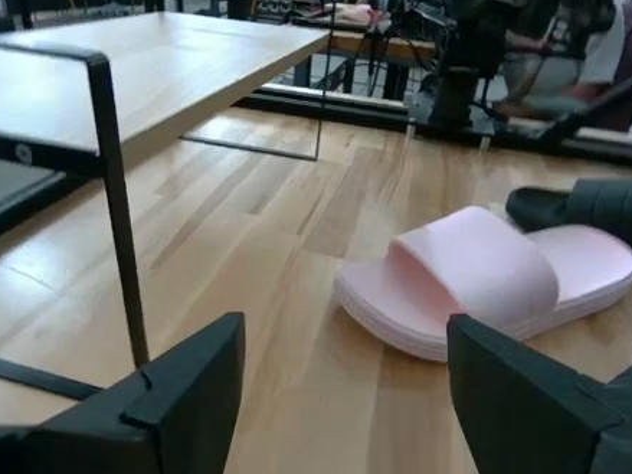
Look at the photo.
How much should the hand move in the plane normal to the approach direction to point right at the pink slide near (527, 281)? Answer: Right: 5.0in / down: 2.4in
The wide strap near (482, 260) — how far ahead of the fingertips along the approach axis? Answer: 7.4in
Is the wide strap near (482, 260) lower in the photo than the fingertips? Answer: No
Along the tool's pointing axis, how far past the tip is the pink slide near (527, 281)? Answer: 7.0in
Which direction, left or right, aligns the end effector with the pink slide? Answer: Right
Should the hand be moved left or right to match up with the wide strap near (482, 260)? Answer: Right
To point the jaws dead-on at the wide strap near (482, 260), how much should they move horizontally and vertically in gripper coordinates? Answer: Right: 4.0in / down: 2.0in
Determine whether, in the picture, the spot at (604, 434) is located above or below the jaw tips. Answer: Below
